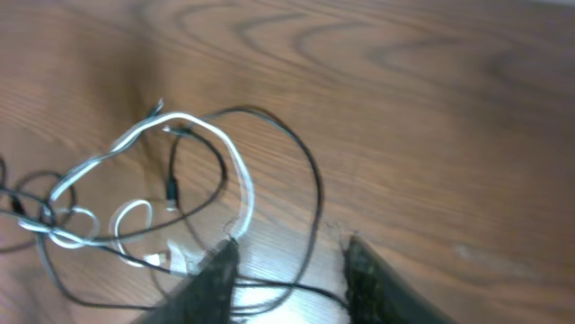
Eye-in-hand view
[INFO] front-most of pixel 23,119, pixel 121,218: Pixel 121,218.
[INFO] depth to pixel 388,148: 0.35 meters.
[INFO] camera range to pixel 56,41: 0.52 meters.
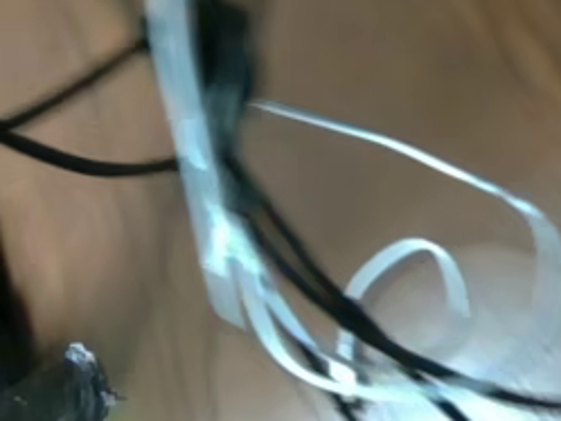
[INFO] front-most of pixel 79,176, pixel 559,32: Pixel 559,32.
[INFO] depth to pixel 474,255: 0.34 meters.
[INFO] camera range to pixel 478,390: 0.33 meters.
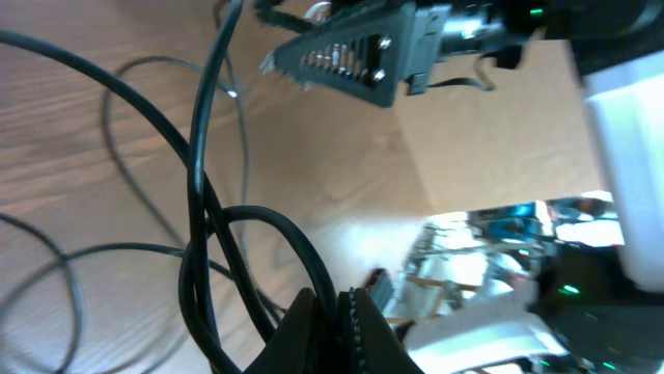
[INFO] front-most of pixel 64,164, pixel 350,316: Pixel 350,316.
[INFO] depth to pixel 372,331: 0.07 meters.
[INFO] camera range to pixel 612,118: 0.23 meters.
